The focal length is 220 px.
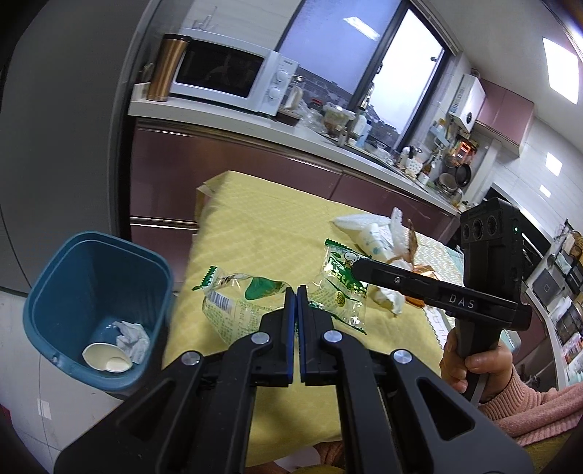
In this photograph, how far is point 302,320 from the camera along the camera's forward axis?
0.089 meters

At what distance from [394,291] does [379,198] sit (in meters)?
0.781

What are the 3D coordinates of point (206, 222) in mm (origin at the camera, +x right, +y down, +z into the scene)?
(-118, -18, 286)

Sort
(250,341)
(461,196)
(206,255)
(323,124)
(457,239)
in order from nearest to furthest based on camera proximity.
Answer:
(250,341) → (206,255) → (323,124) → (457,239) → (461,196)

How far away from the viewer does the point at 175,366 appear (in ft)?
0.189

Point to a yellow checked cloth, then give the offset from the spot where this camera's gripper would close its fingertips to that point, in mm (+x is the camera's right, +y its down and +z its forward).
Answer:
[262,226], offset (-45, -49, 198)

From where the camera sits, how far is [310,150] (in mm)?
700

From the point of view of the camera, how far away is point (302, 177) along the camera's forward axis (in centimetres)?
76.0

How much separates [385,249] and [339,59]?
137.0cm

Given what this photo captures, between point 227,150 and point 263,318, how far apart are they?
0.606 meters

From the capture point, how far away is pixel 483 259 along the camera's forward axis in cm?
14.6

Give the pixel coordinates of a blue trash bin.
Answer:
(95,310)

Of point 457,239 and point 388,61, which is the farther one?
point 457,239

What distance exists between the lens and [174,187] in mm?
598

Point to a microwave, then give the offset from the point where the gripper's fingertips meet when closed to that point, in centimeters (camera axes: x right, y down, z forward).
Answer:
(233, 78), offset (-20.8, -57.7, 48.4)

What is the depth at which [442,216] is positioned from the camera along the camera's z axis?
1.444 m

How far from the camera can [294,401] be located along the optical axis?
0.146 m

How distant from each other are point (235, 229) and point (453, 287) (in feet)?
0.855

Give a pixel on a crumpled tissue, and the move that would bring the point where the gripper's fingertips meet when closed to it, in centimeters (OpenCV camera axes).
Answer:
[133, 339], offset (-28.3, 14.8, 15.7)

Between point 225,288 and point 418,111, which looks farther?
point 418,111

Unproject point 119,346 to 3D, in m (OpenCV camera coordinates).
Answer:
(-0.306, 0.194, 0.267)
